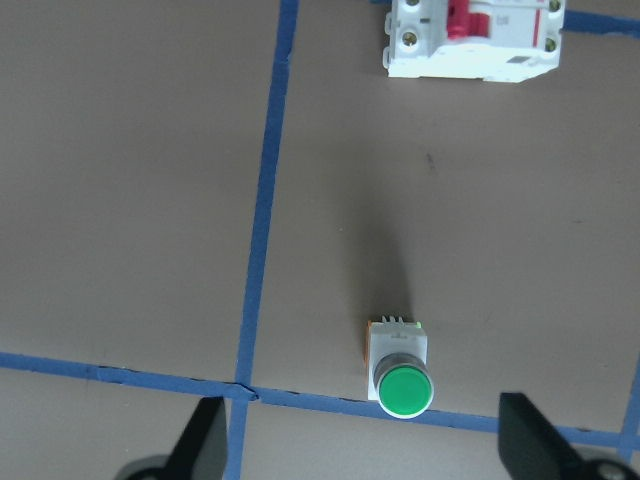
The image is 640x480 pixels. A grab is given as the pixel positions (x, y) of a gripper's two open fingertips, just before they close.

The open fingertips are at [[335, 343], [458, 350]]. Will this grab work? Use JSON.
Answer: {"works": true}

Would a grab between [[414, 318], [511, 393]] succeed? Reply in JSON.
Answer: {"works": false, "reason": "slips"}

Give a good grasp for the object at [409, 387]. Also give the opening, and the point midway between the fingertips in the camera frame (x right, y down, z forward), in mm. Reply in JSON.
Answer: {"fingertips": [[347, 362], [444, 364]], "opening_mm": 52, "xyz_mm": [38, 68, 249]}

